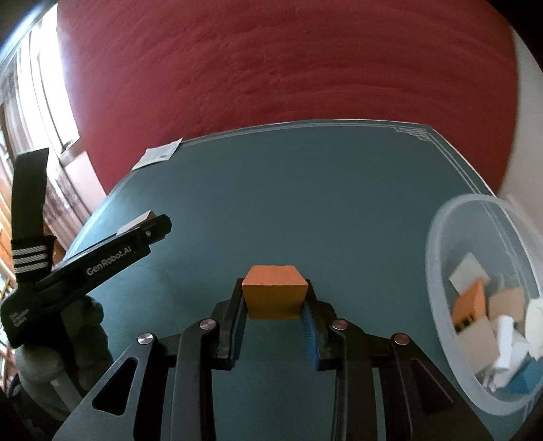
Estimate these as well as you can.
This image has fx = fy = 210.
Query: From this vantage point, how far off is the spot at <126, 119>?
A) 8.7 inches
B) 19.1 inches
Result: B) 19.1 inches
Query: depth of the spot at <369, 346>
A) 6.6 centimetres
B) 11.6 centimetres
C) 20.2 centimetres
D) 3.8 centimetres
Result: A) 6.6 centimetres
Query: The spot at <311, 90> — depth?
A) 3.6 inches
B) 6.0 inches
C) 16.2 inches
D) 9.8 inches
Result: C) 16.2 inches
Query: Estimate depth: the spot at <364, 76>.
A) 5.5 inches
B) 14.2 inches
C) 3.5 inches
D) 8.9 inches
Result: B) 14.2 inches
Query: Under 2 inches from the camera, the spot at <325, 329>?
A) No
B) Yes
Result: A) No
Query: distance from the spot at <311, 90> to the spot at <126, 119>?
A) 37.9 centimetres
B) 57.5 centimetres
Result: B) 57.5 centimetres
